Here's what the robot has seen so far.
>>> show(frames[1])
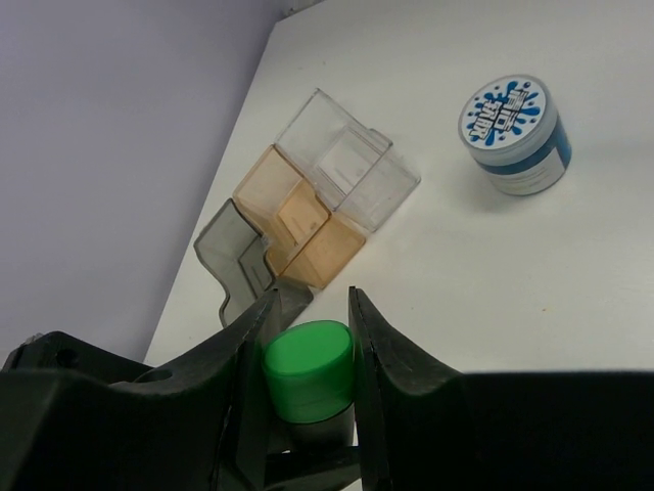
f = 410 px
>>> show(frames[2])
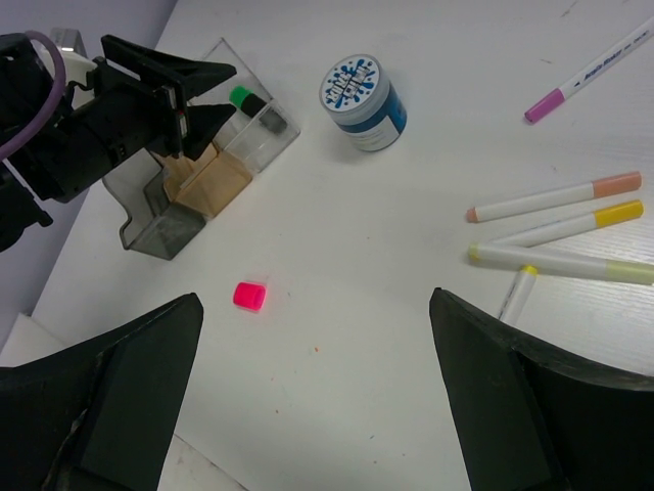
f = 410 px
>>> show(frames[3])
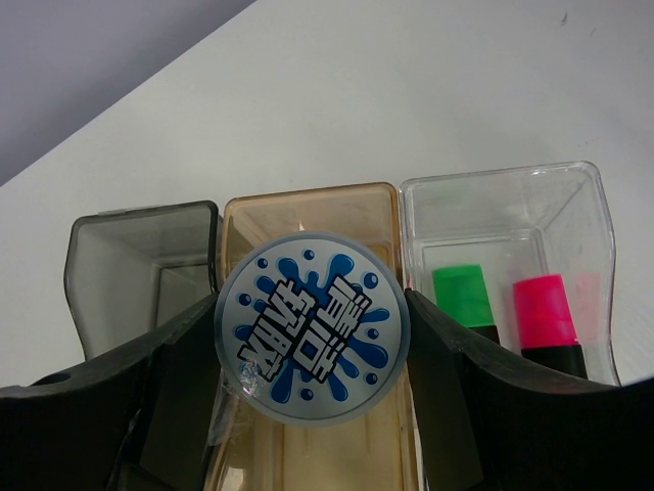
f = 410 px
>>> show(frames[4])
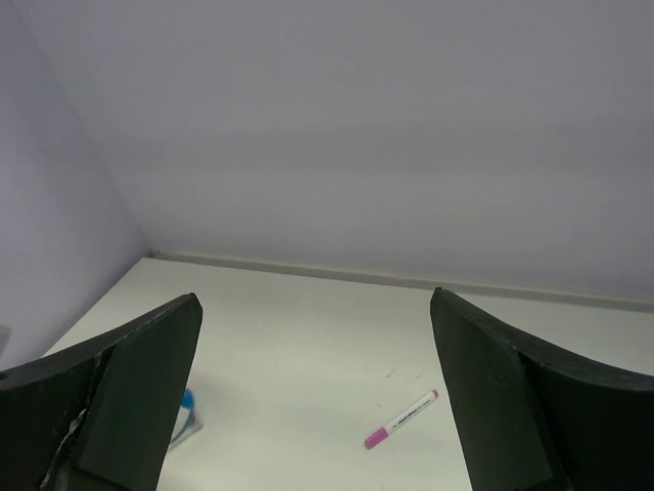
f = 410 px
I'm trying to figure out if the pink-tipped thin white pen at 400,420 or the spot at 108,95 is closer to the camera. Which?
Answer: It's the pink-tipped thin white pen at 400,420.
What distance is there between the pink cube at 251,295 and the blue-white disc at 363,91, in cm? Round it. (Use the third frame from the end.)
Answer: That's roughly 23 centimeters.
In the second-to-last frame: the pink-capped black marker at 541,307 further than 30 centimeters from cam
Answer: No.
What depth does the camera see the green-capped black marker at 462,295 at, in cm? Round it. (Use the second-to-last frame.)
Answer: Roughly 20 centimeters.
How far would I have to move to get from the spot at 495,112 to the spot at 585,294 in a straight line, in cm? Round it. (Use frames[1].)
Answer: I'd say 14 centimeters.
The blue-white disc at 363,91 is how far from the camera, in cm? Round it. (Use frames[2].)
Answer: The blue-white disc at 363,91 sits about 36 centimeters away.
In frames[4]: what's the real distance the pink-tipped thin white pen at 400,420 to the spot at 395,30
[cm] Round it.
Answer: 52 centimeters
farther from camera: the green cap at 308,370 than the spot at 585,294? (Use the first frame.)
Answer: No.
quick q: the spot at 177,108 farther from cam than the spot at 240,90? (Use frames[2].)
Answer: No.
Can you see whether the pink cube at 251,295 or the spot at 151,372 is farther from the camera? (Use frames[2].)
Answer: Looks like the pink cube at 251,295.
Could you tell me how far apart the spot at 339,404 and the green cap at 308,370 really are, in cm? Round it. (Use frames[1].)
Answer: My estimate is 2 centimeters.
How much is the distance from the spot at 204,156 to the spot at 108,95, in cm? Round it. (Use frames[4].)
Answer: Close to 21 centimeters.
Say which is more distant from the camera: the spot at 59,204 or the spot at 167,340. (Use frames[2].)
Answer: The spot at 59,204 is deeper.
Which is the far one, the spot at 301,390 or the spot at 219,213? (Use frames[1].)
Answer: the spot at 219,213
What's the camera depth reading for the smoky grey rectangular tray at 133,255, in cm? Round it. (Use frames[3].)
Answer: It's about 23 centimeters away.
